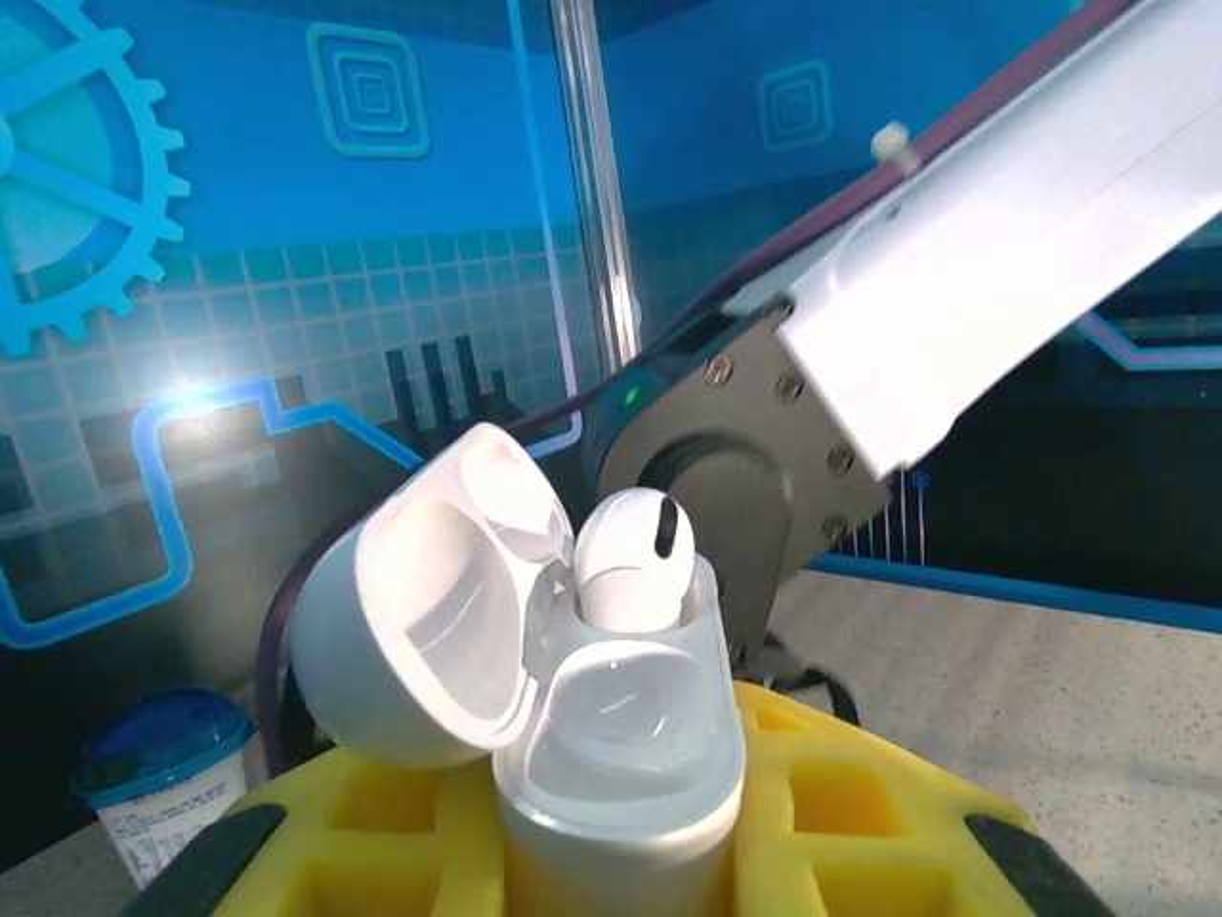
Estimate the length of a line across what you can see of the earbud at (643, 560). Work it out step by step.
True span ≈ 1.4 cm
Edges: (575, 560), (694, 560)
Apparent span = 694 - 575 = 119 px
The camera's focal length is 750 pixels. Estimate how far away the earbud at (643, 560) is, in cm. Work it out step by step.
Distance from the camera = focal length * true span / apparent span = 750 * 1.4 / 119 = 8.8 cm
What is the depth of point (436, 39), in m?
0.76
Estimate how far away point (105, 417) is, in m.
0.55
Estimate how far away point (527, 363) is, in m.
0.87
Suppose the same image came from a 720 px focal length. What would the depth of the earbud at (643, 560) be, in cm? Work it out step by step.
Distance from the camera = focal length * true span / apparent span = 720 * 1.4 / 119 = 8.5 cm
